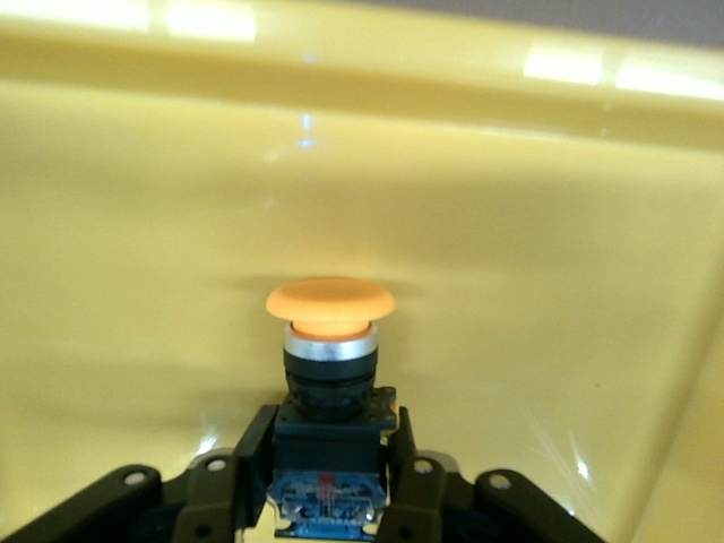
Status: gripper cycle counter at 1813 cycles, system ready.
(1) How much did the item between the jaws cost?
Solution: I can't tell its price from the photo.
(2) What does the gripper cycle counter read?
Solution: 1813 cycles
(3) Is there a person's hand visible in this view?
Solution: No, there is no hand in view.
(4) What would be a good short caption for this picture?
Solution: Gripper holding an orange push button
(5) Checking: how far is the yellow button at 330,303 from my camera right now in millimeters? Roughly is fine.
Solution: About 132 mm.
